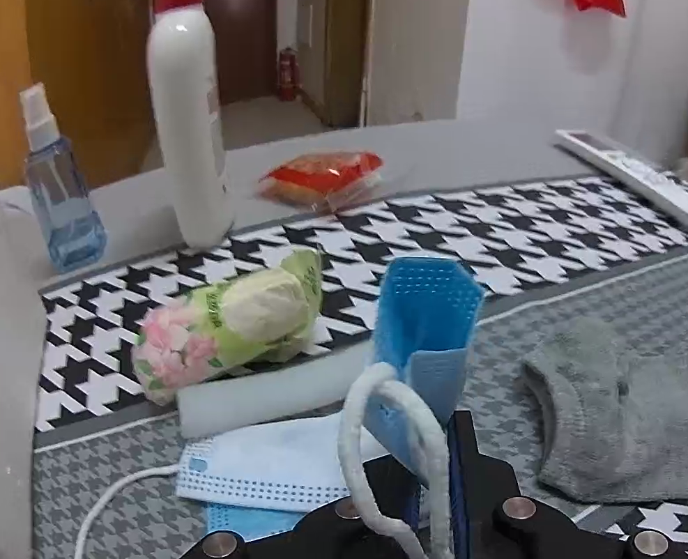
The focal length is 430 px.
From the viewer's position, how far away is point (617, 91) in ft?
4.36

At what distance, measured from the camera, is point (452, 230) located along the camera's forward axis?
26.7 cm

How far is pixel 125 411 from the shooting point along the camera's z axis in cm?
17.0

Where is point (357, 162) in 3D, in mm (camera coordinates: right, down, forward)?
(7, -82, 294)

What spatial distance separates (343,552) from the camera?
0.223ft

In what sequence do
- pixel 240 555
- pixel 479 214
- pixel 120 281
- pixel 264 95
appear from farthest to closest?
1. pixel 264 95
2. pixel 479 214
3. pixel 120 281
4. pixel 240 555

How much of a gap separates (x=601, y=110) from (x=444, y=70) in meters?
0.68

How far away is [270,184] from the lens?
30.7 cm

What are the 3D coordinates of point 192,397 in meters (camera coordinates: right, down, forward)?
(-0.060, 0.044, 0.156)

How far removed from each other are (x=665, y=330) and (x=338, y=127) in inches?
108.02

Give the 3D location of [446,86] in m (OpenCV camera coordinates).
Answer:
(0.304, -0.632, 1.264)

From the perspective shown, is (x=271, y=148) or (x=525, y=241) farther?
(x=271, y=148)

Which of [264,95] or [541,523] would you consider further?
[264,95]

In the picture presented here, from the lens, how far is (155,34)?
191 millimetres

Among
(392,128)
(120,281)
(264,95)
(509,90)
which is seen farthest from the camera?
(264,95)

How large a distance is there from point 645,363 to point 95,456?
0.26 m

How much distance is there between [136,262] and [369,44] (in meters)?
1.87

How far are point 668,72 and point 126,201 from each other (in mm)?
2032

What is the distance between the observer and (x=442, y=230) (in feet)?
0.88

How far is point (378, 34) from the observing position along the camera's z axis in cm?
168.2

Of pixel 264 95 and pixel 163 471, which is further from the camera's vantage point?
pixel 264 95

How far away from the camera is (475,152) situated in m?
0.38
